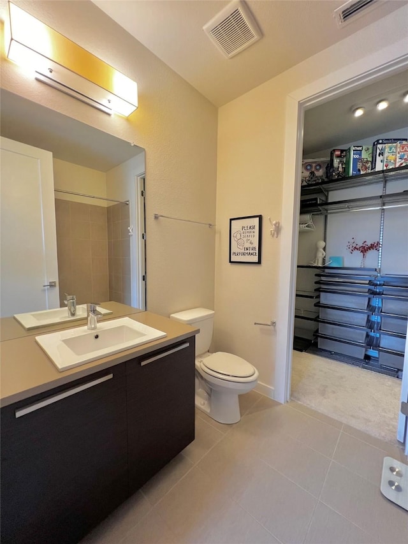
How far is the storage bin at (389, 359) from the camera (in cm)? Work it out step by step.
Opposite edges: (378, 357), (403, 363)
Real size ≈ 28.8 cm
Size in the image = √((403 − 378)² + (363 − 357)²) = 26 px
Focal length ≈ 210 px
Distance from the camera = focal length × real size ÷ size in the image = 210 × 28.8 ÷ 26 = 232.6 cm
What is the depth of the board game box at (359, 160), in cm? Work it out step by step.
Opposite edges: (358, 145), (358, 175)
Real size ≈ 33.1 cm
Size in the image = 175 − 145 = 30 px
Distance from the camera = focal length × real size ÷ size in the image = 210 × 33.1 ÷ 30 = 231.7 cm
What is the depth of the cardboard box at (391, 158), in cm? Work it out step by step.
Opposite edges: (391, 143), (389, 168)
Real size ≈ 25.5 cm
Size in the image = √((391 − 389)² + (168 − 143)²) = 25 px
Distance from the camera = focal length × real size ÷ size in the image = 210 × 25.5 ÷ 25 = 214.2 cm
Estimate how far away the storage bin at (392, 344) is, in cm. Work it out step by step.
Opposite edges: (379, 340), (405, 345)
Real size ≈ 28.8 cm
Size in the image = √((405 − 379)² + (345 − 340)²) = 26 px
Distance from the camera = focal length × real size ÷ size in the image = 210 × 28.8 ÷ 26 = 232.6 cm
